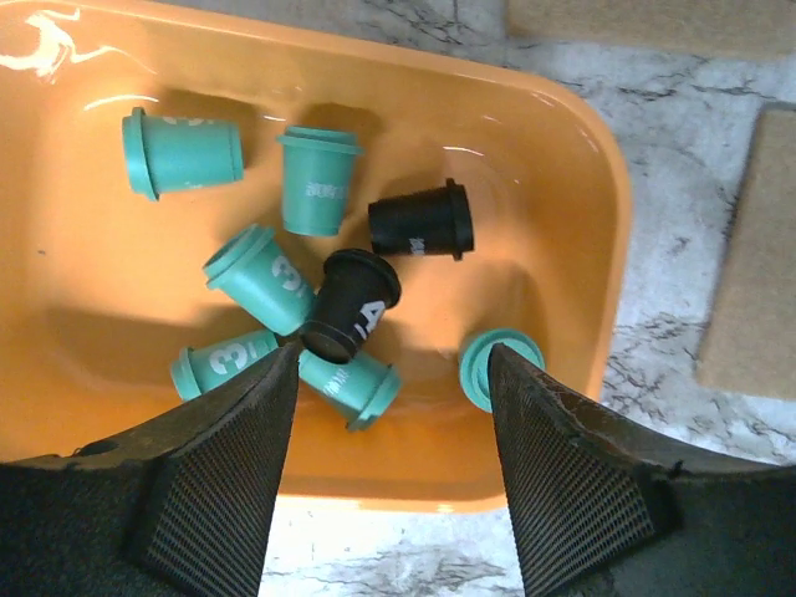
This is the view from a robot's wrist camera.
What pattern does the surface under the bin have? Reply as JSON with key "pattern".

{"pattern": "grey and white marble"}

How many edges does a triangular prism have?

A triangular prism has nine edges.

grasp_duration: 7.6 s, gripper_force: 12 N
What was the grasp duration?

The grasp duration was 7.6 s.

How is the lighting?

Bright, with some glare and shadows

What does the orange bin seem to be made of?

Glossy plastic

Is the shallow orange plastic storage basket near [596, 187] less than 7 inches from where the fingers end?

Yep.

